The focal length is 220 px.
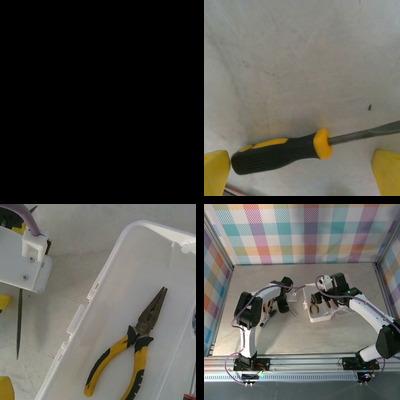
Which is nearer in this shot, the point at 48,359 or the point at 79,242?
the point at 48,359

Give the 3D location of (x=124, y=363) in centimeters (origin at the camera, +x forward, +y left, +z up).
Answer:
(26.2, -3.2, -7.5)

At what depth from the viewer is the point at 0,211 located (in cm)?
24.9

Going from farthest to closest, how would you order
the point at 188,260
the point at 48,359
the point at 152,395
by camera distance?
the point at 48,359
the point at 188,260
the point at 152,395

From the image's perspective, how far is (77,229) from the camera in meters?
0.35

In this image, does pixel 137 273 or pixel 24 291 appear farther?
pixel 24 291

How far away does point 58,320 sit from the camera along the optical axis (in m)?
0.31

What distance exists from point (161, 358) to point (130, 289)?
99mm

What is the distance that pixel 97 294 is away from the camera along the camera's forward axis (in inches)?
9.08

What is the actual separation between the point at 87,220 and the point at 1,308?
185mm

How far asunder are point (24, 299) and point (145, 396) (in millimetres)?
214

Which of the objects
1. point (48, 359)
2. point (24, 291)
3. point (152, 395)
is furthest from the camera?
point (24, 291)

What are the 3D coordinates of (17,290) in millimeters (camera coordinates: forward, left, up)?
(338, 119, 17)

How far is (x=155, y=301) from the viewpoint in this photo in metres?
0.27

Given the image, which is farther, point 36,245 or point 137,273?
point 137,273

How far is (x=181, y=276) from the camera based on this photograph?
0.28 metres

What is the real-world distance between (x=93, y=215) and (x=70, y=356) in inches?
9.29

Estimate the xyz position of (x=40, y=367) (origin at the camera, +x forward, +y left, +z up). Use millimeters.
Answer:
(289, 74, -86)

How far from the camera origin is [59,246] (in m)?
0.35

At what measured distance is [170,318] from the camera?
26.7 cm

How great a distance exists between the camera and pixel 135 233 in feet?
0.82

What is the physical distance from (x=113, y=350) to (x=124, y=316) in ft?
0.16

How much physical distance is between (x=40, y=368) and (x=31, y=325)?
61mm
